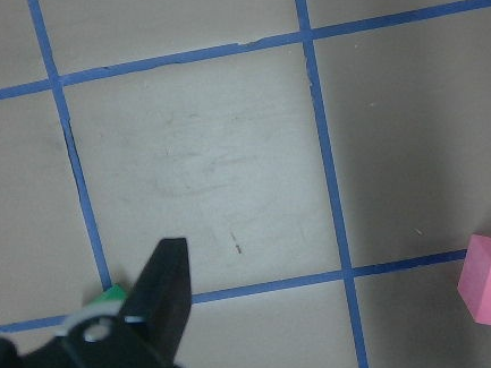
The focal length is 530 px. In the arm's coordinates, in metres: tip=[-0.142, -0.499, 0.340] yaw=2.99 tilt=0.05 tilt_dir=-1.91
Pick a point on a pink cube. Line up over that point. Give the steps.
Pink cube: at (483, 282)
Spot straight below the gripper: (327, 102)
Error right in the image ~ 0.134 m
Error up in the image ~ -0.153 m
Image right, in the arm's axes = (cos(yaw), sin(yaw)) = (cos(2.99), sin(2.99)) = (-0.989, 0.151)
Image up, in the arm's axes = (-sin(yaw), cos(yaw)) = (-0.151, -0.989)
Move = error right * image right + error up * image up = 0.134 * (-0.989, 0.151) + (-0.153) * (-0.151, -0.989) = (-0.109, 0.172) m
Target = tip + move = (-0.142, -0.499) + (-0.109, 0.172) = (-0.251, -0.327) m
Distance to move = sqrt((-0.109)**2 + 0.172**2) = 0.204 m
Lined up already (within 0.02 m)? 0.204 >= 0.02, so no
